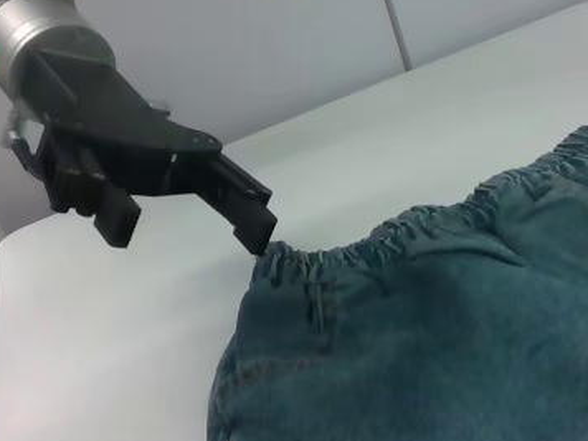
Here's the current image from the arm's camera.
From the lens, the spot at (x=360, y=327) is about 507 millimeters away.
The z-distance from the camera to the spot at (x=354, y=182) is 712 millimeters.
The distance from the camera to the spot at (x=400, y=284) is 525 millimeters.
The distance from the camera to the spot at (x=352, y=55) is 896 millimeters.
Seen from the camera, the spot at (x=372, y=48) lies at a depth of 898 millimeters.
